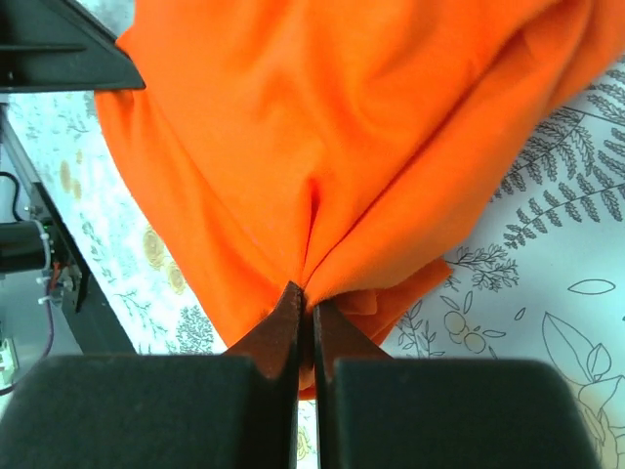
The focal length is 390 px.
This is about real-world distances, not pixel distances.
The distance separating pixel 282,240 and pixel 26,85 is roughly 19.4 cm.
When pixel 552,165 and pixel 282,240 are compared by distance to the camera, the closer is pixel 552,165.
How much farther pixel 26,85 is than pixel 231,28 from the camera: 4.6 cm.
